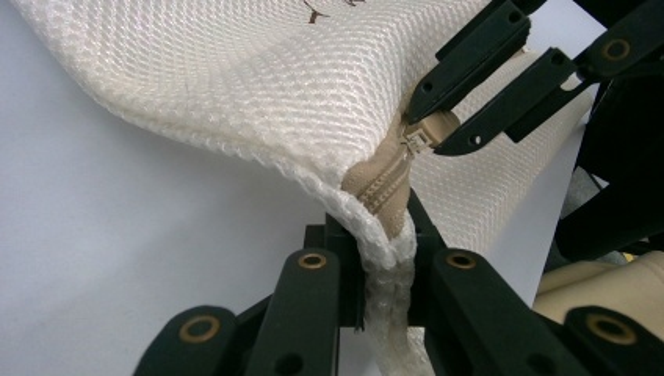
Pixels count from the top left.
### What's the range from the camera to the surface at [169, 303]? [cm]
I'd say 10.0cm.

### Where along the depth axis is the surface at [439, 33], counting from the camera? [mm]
I'd estimate 127mm.

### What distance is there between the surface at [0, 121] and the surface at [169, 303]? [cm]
roughly 7.8cm

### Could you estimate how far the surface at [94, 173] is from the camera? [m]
The depth is 0.109m.

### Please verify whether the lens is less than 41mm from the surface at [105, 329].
no

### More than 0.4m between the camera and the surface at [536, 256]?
no

